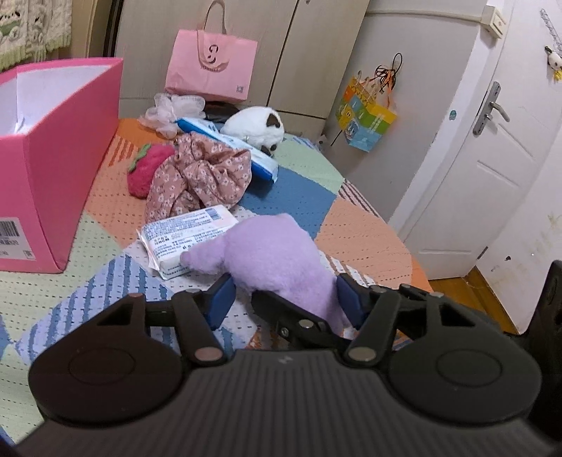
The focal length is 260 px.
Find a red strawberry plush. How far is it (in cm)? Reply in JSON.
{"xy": [148, 169], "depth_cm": 21.9}
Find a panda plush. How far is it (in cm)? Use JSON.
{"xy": [256, 130], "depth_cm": 32.0}
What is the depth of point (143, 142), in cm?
31.8
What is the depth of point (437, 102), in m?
0.690
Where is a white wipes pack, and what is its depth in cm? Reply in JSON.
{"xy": [186, 239], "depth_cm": 18.3}
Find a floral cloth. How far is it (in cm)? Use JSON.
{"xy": [200, 176], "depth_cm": 21.0}
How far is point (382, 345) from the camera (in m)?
0.063
